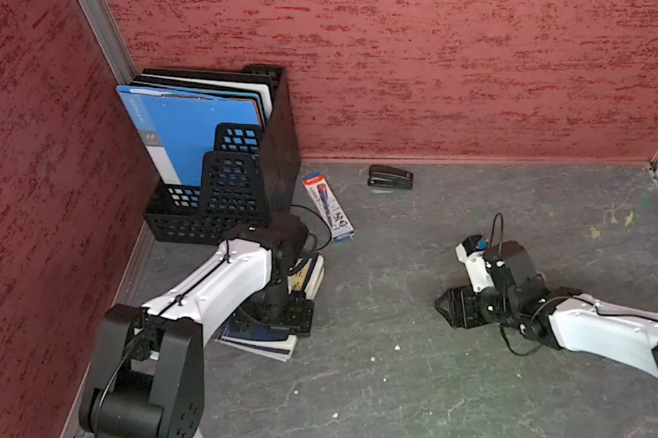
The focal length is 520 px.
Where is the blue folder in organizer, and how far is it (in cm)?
(178, 129), 94.0 cm
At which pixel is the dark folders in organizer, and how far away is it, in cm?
(189, 81), 93.4 cm
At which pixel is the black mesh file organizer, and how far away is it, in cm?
(253, 169), 87.5 cm
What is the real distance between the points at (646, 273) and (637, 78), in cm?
40.6
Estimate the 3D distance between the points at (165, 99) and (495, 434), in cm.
79.5
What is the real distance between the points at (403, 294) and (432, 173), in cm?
33.2
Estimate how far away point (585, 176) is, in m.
1.213
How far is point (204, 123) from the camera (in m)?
0.917
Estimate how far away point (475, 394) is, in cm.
89.0
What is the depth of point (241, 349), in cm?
90.3
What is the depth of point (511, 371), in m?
0.917
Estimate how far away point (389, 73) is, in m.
1.067
